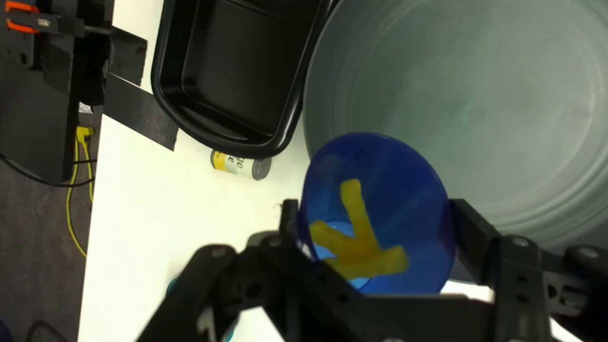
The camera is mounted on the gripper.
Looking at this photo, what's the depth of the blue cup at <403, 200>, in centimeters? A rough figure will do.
17 centimeters
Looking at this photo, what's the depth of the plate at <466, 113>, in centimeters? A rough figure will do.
27 centimeters
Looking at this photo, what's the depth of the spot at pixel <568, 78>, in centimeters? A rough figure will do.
24 centimeters
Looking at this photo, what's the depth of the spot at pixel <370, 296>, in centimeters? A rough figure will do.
10 centimeters
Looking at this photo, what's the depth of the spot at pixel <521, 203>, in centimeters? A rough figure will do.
27 centimeters
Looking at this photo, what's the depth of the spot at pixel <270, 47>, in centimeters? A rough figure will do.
31 centimeters
